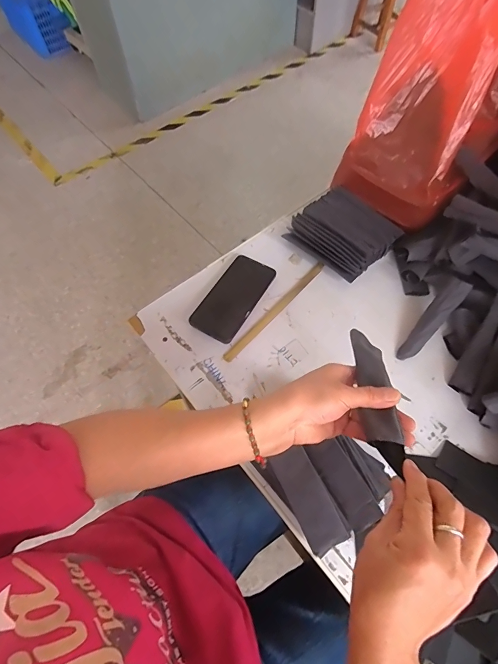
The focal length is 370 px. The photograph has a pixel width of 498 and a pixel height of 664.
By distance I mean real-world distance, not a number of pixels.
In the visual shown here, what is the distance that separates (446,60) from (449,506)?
608mm

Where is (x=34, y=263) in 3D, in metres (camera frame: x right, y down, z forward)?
(-0.968, -0.307, 1.654)

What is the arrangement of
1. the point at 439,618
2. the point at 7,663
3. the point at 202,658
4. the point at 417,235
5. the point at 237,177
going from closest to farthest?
the point at 7,663 → the point at 439,618 → the point at 202,658 → the point at 417,235 → the point at 237,177

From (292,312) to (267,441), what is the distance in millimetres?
297

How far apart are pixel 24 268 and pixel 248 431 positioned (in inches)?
66.15

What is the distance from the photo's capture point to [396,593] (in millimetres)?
262

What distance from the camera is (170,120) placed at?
6.990 feet

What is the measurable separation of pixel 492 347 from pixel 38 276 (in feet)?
5.590

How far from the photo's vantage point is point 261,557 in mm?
1115

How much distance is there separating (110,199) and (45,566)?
1906mm

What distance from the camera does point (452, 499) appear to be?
0.290 m

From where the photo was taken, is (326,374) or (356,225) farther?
(356,225)

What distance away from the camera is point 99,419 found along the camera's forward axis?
14.68 inches

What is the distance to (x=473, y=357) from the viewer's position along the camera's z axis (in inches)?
21.08

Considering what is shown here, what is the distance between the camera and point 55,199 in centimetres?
188.0

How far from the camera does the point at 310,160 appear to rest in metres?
2.259

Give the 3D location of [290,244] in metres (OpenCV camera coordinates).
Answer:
(0.077, -0.162, 0.676)

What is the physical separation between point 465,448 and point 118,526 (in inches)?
18.77

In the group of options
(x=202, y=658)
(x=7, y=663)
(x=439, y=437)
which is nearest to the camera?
(x=7, y=663)

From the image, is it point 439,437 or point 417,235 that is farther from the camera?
point 417,235

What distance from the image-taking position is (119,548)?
0.402 meters

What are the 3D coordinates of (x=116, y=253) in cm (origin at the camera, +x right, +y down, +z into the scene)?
(-61.3, -36.2, 169.6)
